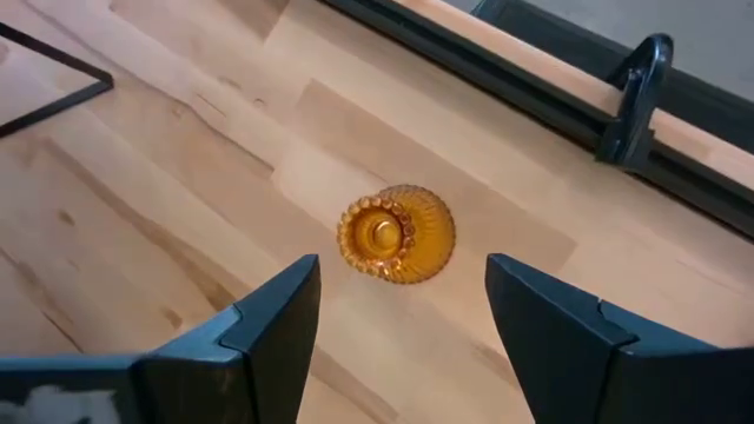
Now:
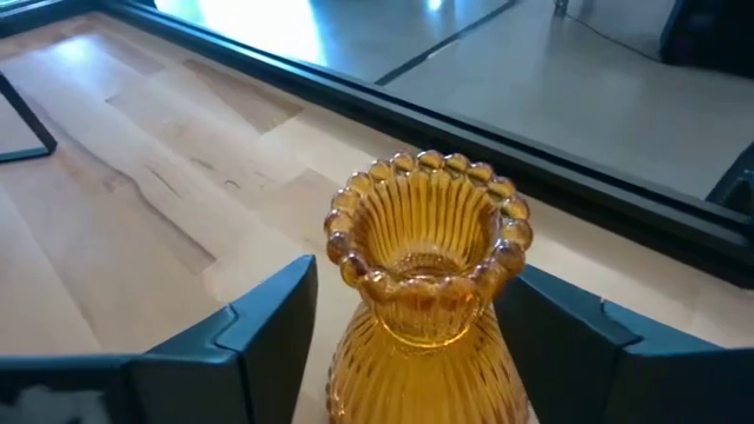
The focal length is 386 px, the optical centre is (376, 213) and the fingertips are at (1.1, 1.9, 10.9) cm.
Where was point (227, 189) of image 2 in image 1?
[259, 106]
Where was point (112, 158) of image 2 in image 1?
[164, 86]
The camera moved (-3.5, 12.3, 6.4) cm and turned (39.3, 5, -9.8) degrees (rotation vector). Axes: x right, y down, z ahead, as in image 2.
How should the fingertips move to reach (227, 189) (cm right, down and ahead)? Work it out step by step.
Same point in image 1: (259, 106)
Lens distortion: small
With the camera's turn undone = (259, 106) rotated by (-39.3, -5, 9.8) degrees = (212, 359)
Shift in y = 359 - 189 = 170 px
Pixels from centre = 359 - 213 = 146 px
Depth = (focal length · move down - pixels from centre · move ahead) / shift = (386 · 12.3 - 146 · 6.4) / 170 = (4747.8 - 934.4) / 170 = 3813.4 / 170 = 22.4 cm
Right of the camera = (x - centre x) · depth / focal length = (227 - 376) · 22.4 / 386 = -8.6 cm
Down from the camera = (y - centre y) · depth / focal length = (189 - 213) · 22.4 / 386 = -1.4 cm
From the fingertips = (right, down, depth) - fingertips = (-8.6, -1.4, 22.4) - (1.1, 1.9, 10.9) = (-9.7, -3.3, 11.5) cm
Between the fingers? no
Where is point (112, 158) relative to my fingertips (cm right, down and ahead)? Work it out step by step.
Same point in image 1: (164, 86)
Lens distortion: small
With the camera's turn undone = (164, 86) rotated by (-39.3, -5, 9.8) degrees = (123, 321)
Shift in y = 321 - 158 = 163 px
Pixels from centre = 321 - 213 = 108 px
Depth = (focal length · move down - pixels from centre · move ahead) / shift = (386 · 12.3 - 108 · 6.4) / 163 = (4747.8 - 691.2) / 163 = 4056.6 / 163 = 24.9 cm
Right of the camera ≈ -17.2 cm
Down from the camera ≈ -3.6 cm
From the fingertips = (right, down, depth) - fingertips = (-17.2, -3.6, 24.9) - (1.1, 1.9, 10.9) = (-18.3, -5.5, 14.0) cm
Between the fingers? no
